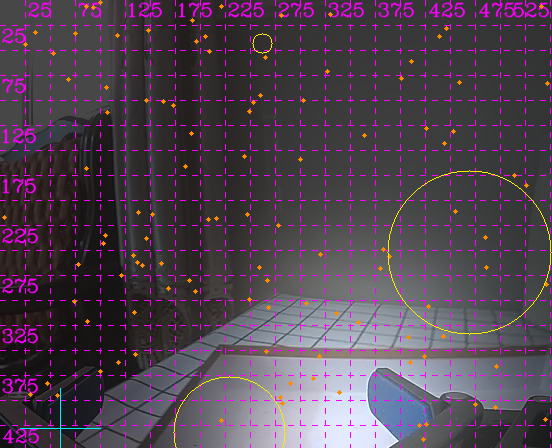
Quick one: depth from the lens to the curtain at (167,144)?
67.7 cm
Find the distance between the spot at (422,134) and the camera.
63.5 cm
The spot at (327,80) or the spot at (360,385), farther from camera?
the spot at (327,80)
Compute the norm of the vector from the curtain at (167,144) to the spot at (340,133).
30.1 cm
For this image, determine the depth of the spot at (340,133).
69.7 cm
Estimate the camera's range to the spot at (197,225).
72.2 cm
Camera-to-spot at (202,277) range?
73.0 cm
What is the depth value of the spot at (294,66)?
72.0 cm
